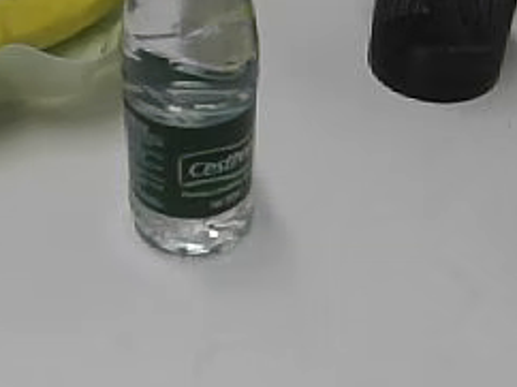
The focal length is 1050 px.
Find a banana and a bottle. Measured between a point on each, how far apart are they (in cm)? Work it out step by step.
Banana: at (41, 13), depth ≈ 56.6 cm
Bottle: at (189, 7), depth ≈ 40.9 cm
Difference across the image ≈ 10.1 cm
Depth difference = 56.6 - 40.9 = 15.7 cm
Distance = √(difference across the image² + depth difference²) = √(10.1² + 15.7²) = 18.7 cm
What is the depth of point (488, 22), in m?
0.559
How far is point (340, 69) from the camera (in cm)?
60.7
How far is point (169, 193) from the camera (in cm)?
46.9
